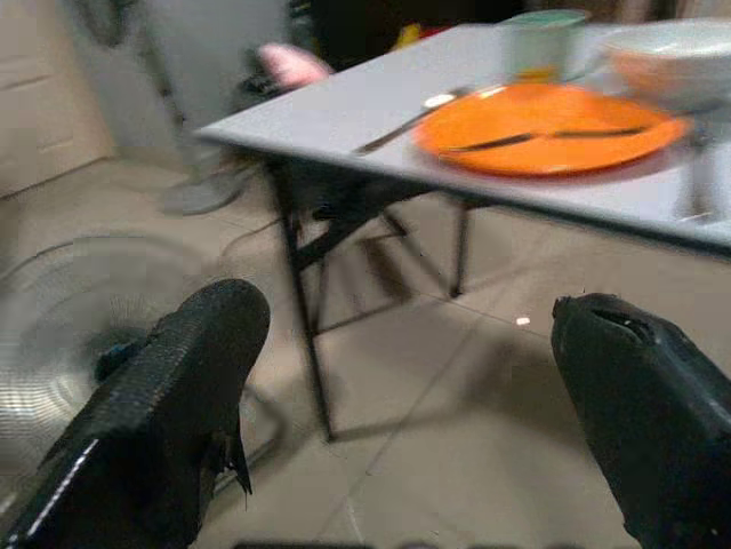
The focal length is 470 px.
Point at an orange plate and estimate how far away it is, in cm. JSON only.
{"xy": [547, 127], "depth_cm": 45.7}
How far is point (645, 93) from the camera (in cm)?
44.7
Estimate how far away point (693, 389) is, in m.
0.06
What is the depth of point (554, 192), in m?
0.36
